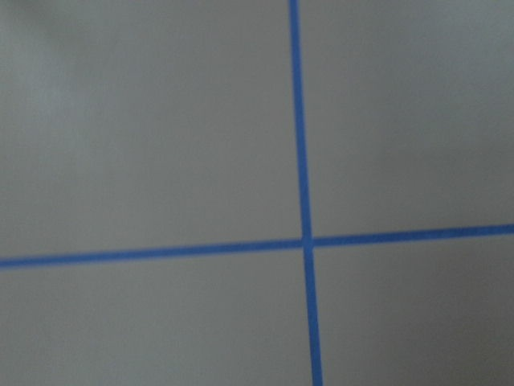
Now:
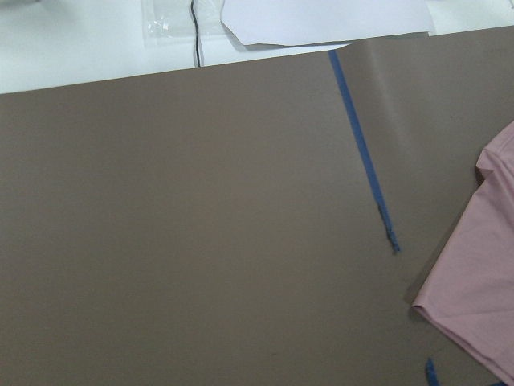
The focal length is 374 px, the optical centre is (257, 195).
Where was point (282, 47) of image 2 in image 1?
out of view
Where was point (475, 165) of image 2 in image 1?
out of view
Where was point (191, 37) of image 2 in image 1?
out of view
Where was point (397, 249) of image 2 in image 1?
out of view
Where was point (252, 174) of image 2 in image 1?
out of view
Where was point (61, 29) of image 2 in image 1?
out of view
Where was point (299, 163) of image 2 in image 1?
out of view
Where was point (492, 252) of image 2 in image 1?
out of view
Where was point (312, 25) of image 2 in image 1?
out of view
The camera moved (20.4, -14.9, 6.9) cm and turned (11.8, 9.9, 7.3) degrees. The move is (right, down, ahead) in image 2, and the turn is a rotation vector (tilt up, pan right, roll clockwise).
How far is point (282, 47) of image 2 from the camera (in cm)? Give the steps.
Same point in image 1: out of view, so can't triangulate
Estimated depth ~ 57.7 cm
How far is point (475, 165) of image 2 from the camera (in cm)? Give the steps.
Same point in image 1: out of view, so can't triangulate
Estimated depth ~ 43.6 cm
